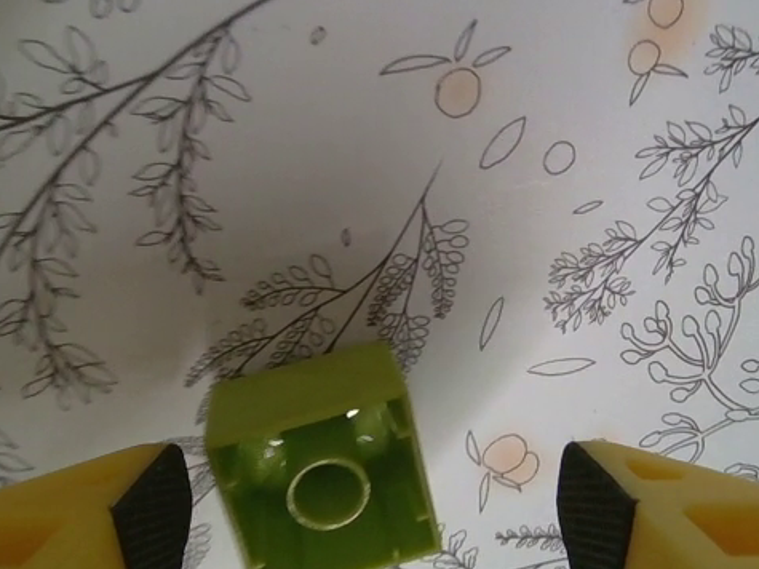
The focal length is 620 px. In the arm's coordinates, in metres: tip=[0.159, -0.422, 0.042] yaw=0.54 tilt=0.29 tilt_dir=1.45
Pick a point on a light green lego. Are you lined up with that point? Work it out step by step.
Light green lego: at (321, 491)
Going straight down, the gripper lands at: (364, 444)
Gap right in the image ≈ -0.007 m
Gap up in the image ≈ -0.008 m
Image right, in the arm's axes = (cos(yaw), sin(yaw)) = (cos(0.54), sin(0.54)) = (0.858, 0.514)
Image up, in the arm's axes = (-sin(yaw), cos(yaw)) = (-0.514, 0.858)
Move = gap right · image right + gap up · image up = -0.007 · (0.858, 0.514) + (-0.008) · (-0.514, 0.858) = (-0.002, -0.010) m
Target = tip + move = (0.159, -0.422) + (-0.002, -0.010) = (0.157, -0.432) m
Length of the move = √((-0.002)² + (-0.010)²) = 0.010 m
Lined up (within 0.02 m)? 0.010 < 0.02, so yes
